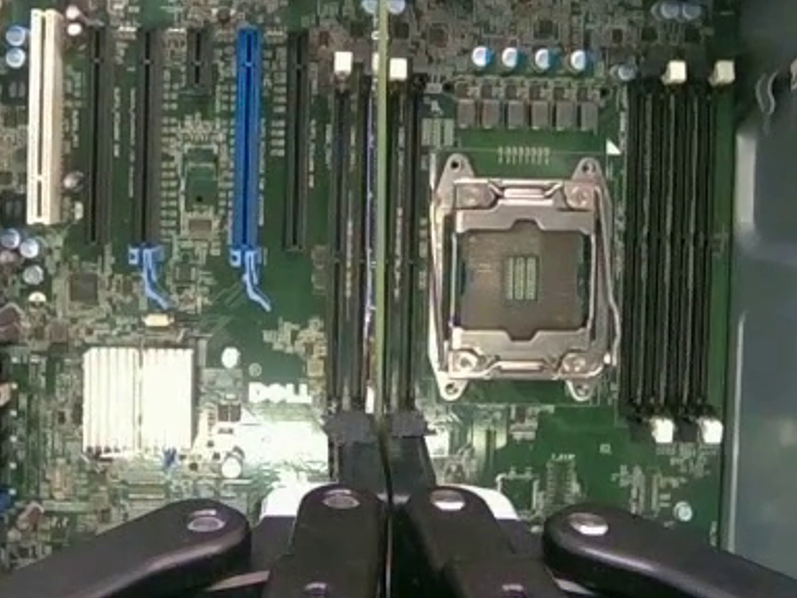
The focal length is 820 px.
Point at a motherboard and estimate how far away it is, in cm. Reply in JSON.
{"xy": [306, 177], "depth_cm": 34.0}
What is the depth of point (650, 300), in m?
0.34
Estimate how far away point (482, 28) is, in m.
0.34
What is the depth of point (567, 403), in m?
0.35
